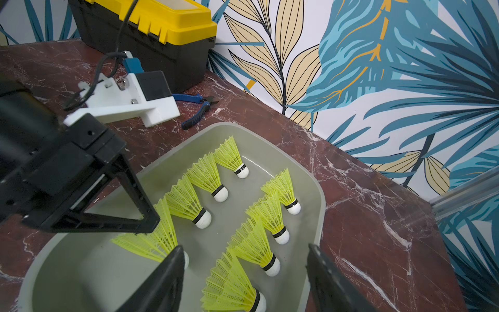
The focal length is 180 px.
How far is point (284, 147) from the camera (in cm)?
47.7
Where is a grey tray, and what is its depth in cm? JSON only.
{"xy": [84, 275], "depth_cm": 20.4}
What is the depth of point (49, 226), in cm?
11.1
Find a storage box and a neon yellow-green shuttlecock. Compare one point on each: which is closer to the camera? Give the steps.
Storage box: pixel (169, 35), depth: about 36.1 cm
Neon yellow-green shuttlecock: pixel (279, 184), depth: about 32.3 cm
Compare the depths: 32.3 < 36.1
Closer: neon yellow-green shuttlecock
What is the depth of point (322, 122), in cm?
57.3
